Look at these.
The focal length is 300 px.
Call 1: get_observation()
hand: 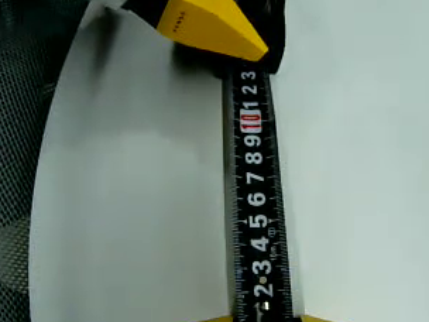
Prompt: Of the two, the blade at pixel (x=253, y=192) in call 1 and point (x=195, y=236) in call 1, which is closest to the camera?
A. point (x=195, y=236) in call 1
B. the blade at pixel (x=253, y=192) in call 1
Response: B

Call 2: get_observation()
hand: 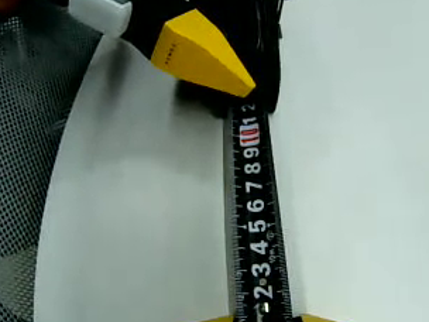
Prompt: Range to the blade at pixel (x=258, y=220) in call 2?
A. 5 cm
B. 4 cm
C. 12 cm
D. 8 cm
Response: C

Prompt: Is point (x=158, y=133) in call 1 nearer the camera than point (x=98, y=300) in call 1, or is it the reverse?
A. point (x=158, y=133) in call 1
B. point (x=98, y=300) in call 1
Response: B

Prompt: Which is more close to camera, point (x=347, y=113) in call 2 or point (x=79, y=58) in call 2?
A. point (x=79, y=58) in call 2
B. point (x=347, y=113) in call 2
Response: B

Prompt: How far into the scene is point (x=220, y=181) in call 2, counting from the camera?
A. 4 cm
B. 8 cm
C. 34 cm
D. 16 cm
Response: D

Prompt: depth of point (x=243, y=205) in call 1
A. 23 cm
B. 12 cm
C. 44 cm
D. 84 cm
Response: B

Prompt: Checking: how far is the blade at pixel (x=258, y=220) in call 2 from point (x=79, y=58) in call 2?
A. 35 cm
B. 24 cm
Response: B

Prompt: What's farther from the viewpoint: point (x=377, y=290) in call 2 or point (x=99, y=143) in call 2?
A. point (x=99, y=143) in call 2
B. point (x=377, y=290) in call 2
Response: A

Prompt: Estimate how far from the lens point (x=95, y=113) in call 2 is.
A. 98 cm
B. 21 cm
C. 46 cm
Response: B

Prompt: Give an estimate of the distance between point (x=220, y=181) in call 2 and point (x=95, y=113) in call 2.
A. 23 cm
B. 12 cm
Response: B

